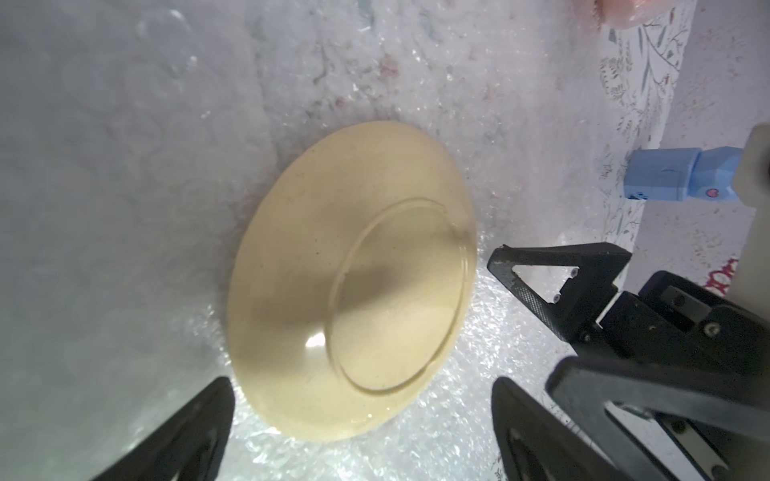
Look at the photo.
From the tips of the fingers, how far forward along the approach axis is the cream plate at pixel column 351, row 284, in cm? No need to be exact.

3

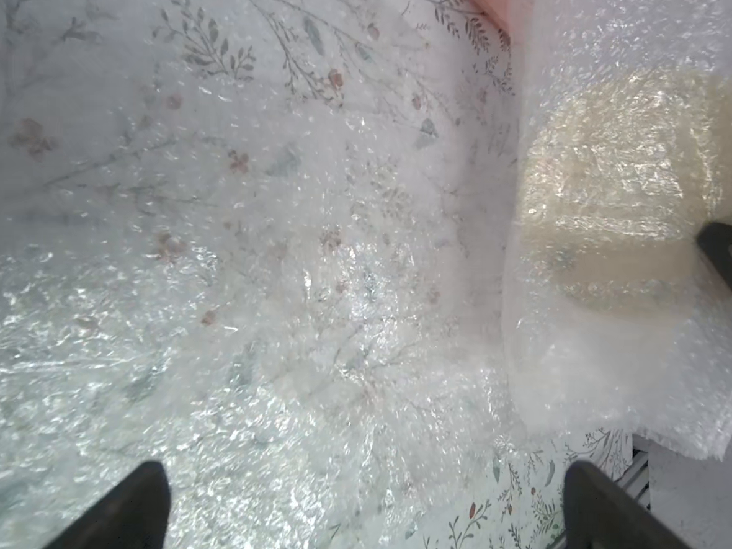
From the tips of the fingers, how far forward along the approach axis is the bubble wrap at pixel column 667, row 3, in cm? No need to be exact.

24

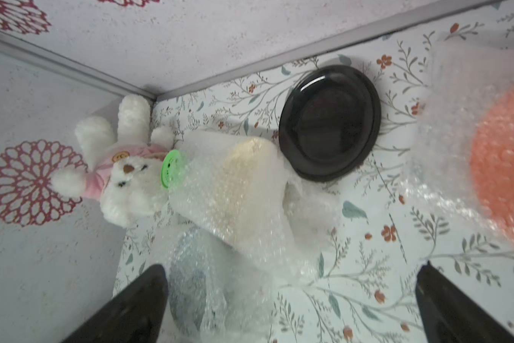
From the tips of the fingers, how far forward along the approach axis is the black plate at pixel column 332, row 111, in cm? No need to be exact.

27

